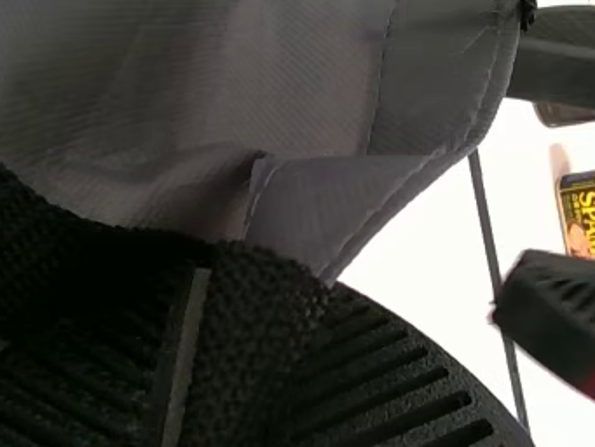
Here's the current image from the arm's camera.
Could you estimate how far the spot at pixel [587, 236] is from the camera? The spot at pixel [587, 236] sits 67 centimeters from the camera.
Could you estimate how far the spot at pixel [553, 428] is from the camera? The spot at pixel [553, 428] sits 64 centimeters from the camera.
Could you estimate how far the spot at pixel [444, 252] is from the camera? The spot at pixel [444, 252] sits 55 centimeters from the camera.
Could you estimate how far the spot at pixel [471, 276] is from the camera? The spot at pixel [471, 276] sits 57 centimeters from the camera.
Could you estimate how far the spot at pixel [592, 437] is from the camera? The spot at pixel [592, 437] sits 69 centimeters from the camera.
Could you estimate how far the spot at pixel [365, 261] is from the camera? The spot at pixel [365, 261] sits 49 centimeters from the camera.
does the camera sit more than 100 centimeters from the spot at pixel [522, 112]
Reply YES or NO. NO
